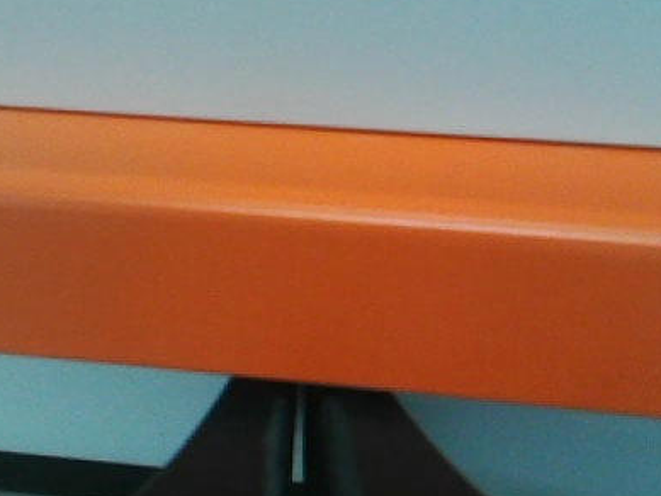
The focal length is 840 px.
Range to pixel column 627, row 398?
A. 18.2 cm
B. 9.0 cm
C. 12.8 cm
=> B. 9.0 cm
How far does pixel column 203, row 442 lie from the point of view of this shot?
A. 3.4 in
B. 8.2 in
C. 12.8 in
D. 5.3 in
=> A. 3.4 in
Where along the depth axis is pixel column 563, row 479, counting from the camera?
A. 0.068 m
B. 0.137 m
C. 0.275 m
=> B. 0.137 m
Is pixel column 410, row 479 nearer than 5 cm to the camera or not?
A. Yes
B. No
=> B. No
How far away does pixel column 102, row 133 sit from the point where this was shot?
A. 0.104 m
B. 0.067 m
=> A. 0.104 m
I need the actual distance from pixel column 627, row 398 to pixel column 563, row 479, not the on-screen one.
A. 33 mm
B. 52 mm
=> B. 52 mm
